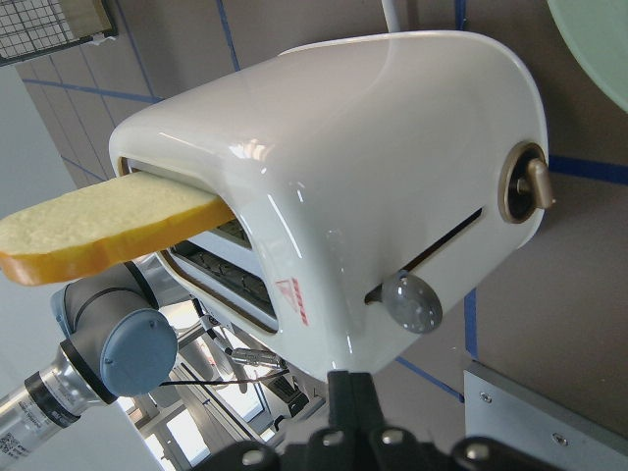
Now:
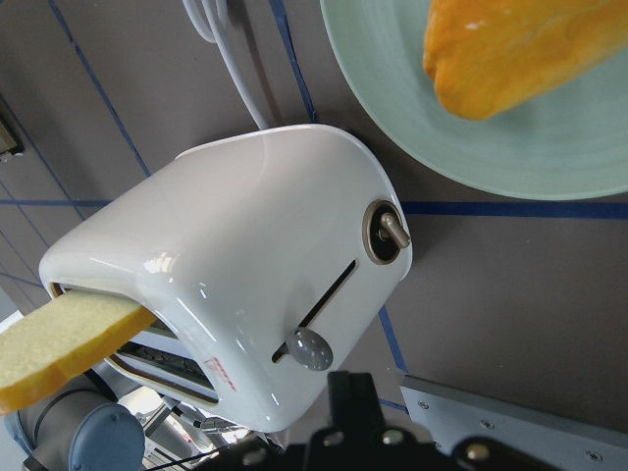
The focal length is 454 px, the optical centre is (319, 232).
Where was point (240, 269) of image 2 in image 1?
[350, 178]
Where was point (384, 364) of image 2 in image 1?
[451, 342]
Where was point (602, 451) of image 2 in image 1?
out of view
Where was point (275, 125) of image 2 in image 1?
[408, 29]
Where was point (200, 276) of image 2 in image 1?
[299, 174]
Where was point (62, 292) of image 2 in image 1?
[128, 172]
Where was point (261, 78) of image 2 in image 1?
out of view
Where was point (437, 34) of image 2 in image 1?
out of view
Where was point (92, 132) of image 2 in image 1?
[191, 20]
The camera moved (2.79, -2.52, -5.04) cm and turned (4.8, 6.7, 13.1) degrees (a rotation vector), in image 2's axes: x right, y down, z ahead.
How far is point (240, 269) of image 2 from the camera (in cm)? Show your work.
Same point in image 1: (350, 178)
Lens distortion: small
Corrected for the turn = (350, 178) rotated by (-4.8, -6.7, -13.1) degrees = (289, 216)
Shift in y = 216 - 269 = -53 px
Pixels from centre = 216 - 232 = -16 px
Depth = (focal length * move down - pixels from centre * move ahead) / shift = (454 * (-2.52) - (-16) * (-5.04)) / (-53) = (-1144.08 - 80.64) / (-53) = -1224.72 / (-53) = 23.1 cm
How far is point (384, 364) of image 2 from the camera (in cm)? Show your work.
Same point in image 1: (451, 342)
Lens distortion: small
Corrected for the turn = (451, 342) rotated by (-4.8, -6.7, -13.1) degrees = (423, 352)
Shift in x = 423 - 384 = 39 px
Pixels from centre = 423 - 319 = 104 px
Depth = (focal length * move right - pixels from centre * move ahead) / shift = (454 * 2.79 - 104 * (-5.04)) / 39 = (1266.66 - (-524.16)) / 39 = 1790.82 / 39 = 45.9 cm
